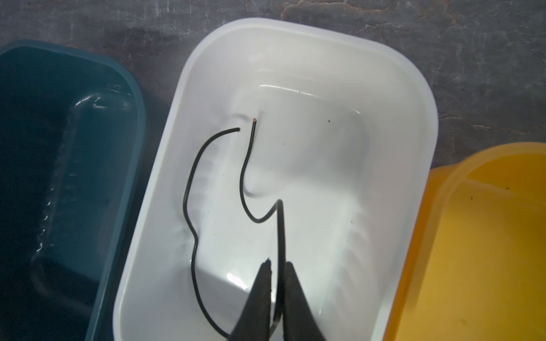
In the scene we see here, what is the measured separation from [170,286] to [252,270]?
7.1 cm

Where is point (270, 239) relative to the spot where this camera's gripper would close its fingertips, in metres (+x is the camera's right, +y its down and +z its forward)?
(-0.004, 0.015, 0.084)

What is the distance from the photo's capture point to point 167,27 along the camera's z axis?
0.208 metres

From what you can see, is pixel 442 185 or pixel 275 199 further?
pixel 275 199

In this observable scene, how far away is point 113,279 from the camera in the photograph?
0.134 meters

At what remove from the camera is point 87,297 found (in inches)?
7.97

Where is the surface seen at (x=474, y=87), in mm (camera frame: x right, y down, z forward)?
(170, -62, 164)

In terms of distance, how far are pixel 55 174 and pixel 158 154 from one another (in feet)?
0.597

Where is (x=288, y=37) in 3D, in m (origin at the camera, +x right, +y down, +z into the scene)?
(0.008, -0.078, 0.126)

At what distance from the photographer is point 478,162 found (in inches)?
4.08

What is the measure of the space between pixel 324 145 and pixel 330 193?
0.041 m

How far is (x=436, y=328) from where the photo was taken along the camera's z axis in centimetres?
15.7

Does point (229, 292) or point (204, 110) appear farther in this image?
point (229, 292)

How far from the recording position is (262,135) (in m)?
0.183

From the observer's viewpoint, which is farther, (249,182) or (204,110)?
(249,182)

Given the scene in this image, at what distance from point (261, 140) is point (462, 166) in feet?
0.466

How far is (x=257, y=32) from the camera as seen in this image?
129 mm

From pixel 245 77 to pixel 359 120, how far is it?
10.6 centimetres

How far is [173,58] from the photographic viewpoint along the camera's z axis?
0.205 m

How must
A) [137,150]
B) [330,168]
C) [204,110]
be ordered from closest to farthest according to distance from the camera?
[137,150] → [204,110] → [330,168]

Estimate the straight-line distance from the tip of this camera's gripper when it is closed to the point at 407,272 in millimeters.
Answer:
77

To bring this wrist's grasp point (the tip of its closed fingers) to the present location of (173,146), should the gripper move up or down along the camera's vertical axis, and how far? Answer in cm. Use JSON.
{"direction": "up", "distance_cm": 6.2}

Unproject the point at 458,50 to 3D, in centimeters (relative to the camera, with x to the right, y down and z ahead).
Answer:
(16.0, -9.3, 16.7)

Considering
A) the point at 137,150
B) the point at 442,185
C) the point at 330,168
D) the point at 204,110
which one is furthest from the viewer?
the point at 330,168

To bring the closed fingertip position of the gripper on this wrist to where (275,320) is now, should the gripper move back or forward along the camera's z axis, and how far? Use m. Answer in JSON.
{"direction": "back", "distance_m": 0.034}

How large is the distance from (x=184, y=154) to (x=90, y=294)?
193mm

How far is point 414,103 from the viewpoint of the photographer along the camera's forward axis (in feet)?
0.377
